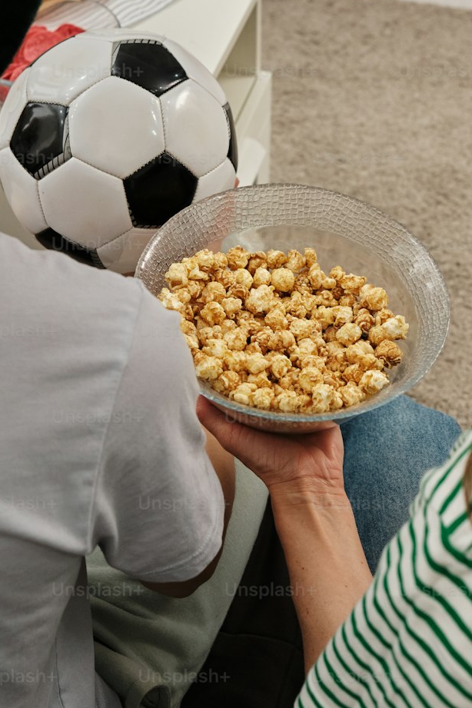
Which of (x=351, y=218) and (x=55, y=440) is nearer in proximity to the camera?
(x=55, y=440)

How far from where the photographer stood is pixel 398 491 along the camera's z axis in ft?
3.34

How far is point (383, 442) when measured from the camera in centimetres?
106

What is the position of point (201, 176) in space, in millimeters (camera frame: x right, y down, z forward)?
(-40, -204, 1107)

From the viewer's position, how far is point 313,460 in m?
0.92

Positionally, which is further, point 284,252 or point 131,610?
point 284,252

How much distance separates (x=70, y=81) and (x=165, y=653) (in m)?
0.61

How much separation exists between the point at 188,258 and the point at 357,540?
13.3 inches

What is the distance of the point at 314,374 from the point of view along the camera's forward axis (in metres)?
0.92

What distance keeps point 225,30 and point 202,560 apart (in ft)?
3.04

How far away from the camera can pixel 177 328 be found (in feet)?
2.00

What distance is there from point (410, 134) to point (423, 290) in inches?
46.1

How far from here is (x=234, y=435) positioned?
3.02ft

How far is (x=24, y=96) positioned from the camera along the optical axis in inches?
43.1

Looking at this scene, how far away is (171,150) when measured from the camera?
1076mm

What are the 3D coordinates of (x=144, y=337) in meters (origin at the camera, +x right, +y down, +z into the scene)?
(-0.05, -0.01, 0.57)

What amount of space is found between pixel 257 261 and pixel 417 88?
1.32 metres

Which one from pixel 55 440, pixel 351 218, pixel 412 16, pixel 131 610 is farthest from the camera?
pixel 412 16

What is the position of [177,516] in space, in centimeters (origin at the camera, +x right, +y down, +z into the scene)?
(-4, 11, 67)

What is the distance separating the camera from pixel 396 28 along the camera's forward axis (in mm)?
2342

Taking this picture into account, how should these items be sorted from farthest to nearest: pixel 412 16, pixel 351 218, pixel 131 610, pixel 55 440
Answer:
pixel 412 16
pixel 351 218
pixel 131 610
pixel 55 440

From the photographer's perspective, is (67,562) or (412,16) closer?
(67,562)

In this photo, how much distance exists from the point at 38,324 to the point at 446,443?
646mm
